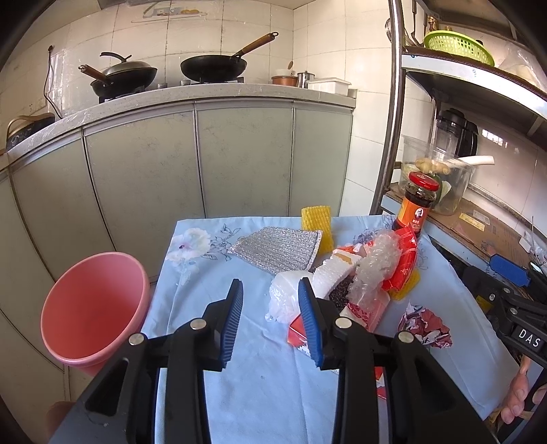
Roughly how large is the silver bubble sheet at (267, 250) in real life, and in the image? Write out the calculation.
True size ≈ 13.4 cm
Opposite edges: (230, 247), (316, 254)
Size in pixels = √((316 - 230)² + (254 - 247)²) = 86 px
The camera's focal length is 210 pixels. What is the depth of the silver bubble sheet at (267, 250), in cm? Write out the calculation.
Depth = focal length · true size / size in pixels = 210 · 13.4 / 86 = 32.7 cm
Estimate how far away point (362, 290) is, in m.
0.198
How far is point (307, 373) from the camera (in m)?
0.178
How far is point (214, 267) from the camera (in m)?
0.301
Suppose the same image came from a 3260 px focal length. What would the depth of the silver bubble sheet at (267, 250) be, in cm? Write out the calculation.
Depth = focal length · true size / size in pixels = 3260 · 13.4 / 86 = 508.0 cm
